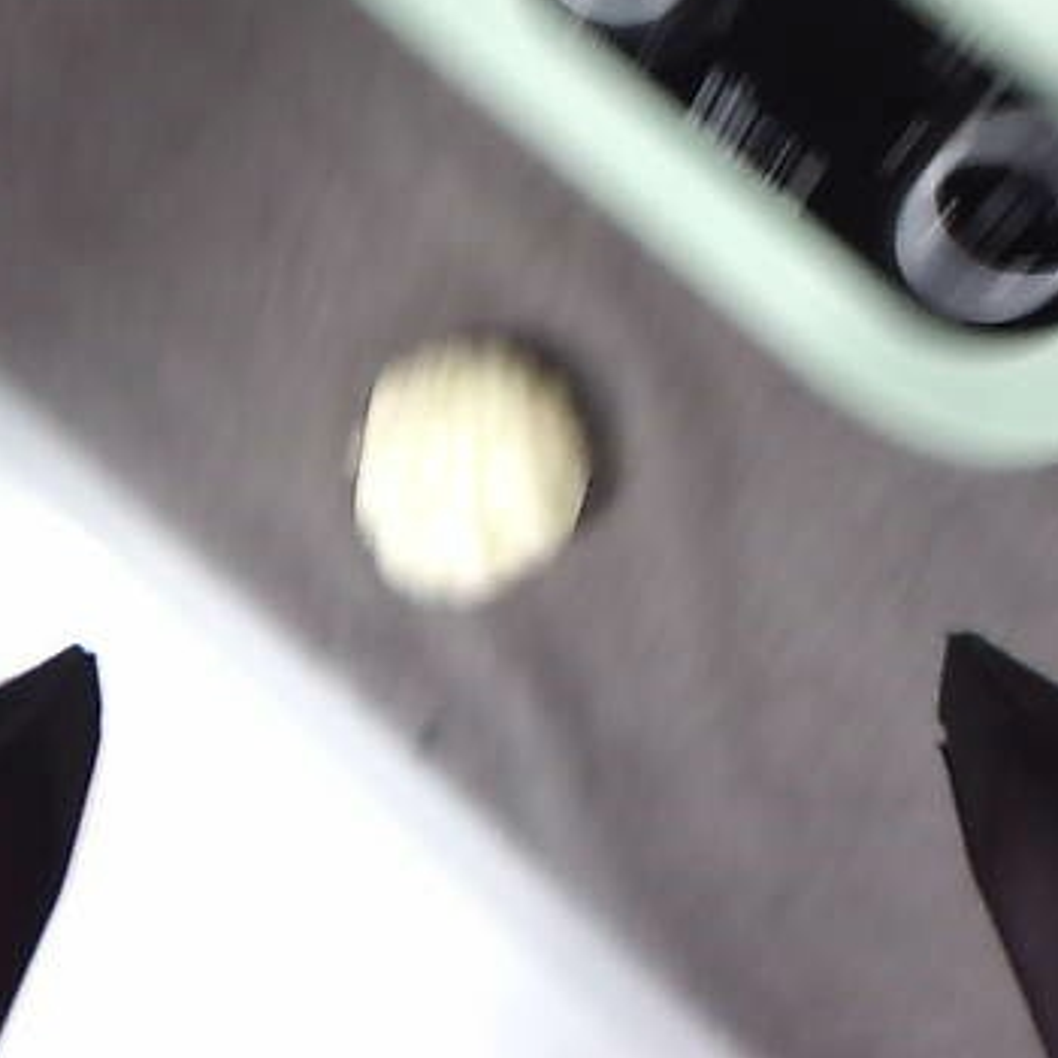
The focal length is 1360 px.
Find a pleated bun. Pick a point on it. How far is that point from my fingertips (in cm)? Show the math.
Where the fingertips would meet: at (530, 686), depth ≈ 12.3 cm
Pleated bun: at (470, 470), depth ≈ 30.0 cm
Ahead = object depth − fingertip depth = 30.0 − 12.3 = 17.7 cm
Right of the fingertips ≈ -1.2 cm
Down from the fingertips ≈ -0.5 cm
Straight-line distance = √(ahead² + right² + down²) = √(17.7² + (-1.2)² + (-0.5)²) = 17.7 cm
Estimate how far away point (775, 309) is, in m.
0.26
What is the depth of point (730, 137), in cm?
25.8
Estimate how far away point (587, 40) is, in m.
0.26
